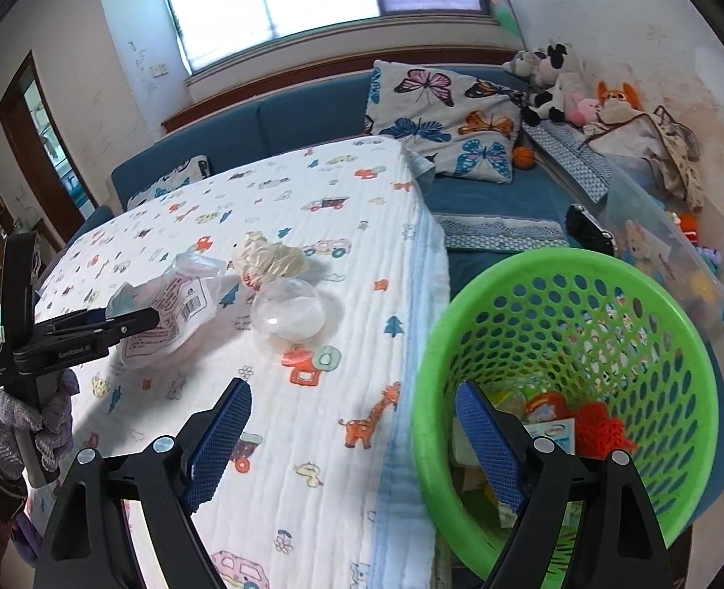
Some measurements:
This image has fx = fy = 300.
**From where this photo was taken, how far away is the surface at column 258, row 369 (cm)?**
21.1 centimetres.

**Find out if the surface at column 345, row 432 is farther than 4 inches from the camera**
Yes.

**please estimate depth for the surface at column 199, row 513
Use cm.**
13.8 centimetres.

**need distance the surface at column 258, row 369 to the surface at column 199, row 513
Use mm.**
119 millimetres.

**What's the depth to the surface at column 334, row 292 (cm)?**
24.9 centimetres.

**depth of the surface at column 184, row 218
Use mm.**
431 millimetres.

